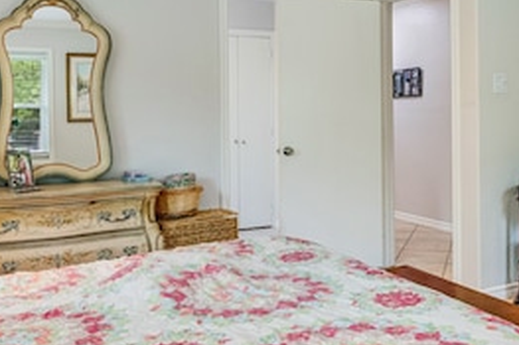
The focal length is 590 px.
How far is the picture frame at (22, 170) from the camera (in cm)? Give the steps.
Edges: (19, 149), (22, 190)
True size ≈ 22.9 cm
Size in pixels = √((22 − 19)² + (190 − 149)²) = 41 px
Distance from the camera = focal length × true size ÷ size in pixels = 590 × 22.9 ÷ 41 = 329.5 cm
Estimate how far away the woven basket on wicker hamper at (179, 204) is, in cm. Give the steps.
Edges: (156, 204), (201, 199)
True size ≈ 27.5 cm
Size in pixels = √((201 − 156)² + (204 − 199)²) = 45 px
Distance from the camera = focal length × true size ÷ size in pixels = 590 × 27.5 ÷ 45 = 360.6 cm
